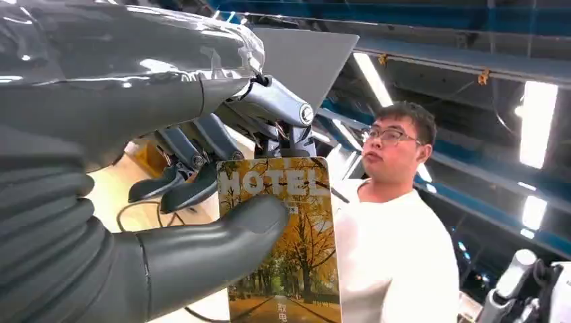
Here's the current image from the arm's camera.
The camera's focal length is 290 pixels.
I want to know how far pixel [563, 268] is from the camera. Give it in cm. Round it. 143 cm
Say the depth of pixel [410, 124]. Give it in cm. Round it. 71 cm
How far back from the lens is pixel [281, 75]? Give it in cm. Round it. 61 cm
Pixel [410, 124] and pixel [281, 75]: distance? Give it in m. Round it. 0.34 m
